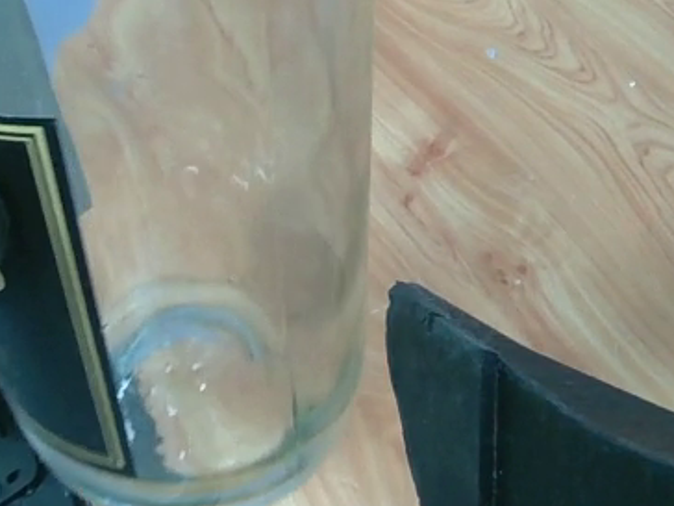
Question: For this image, is pixel column 410, row 110 less than 100 centimeters away from the camera?
Answer: Yes.

Question: Looking at this photo, what's the depth of pixel column 452, row 288? (Unit: cm)
Answer: 46.3 centimeters.

Question: Checking: how far is pixel column 452, row 388 from my camera right now? (Unit: cm)
Answer: 12.0 centimeters.

